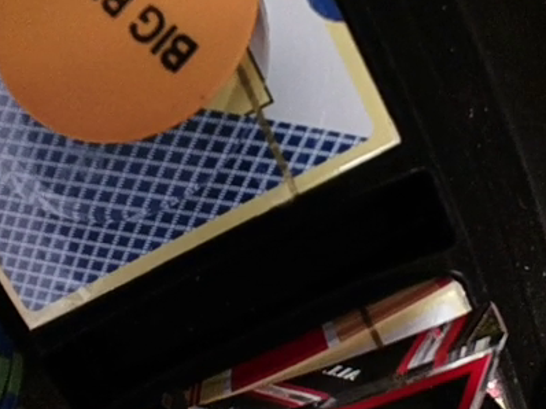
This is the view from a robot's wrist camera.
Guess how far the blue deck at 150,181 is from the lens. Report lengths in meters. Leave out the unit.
0.085
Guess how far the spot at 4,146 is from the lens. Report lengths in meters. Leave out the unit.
0.083
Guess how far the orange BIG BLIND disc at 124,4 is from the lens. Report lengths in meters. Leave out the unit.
0.069
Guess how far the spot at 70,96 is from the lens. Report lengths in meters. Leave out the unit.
0.072
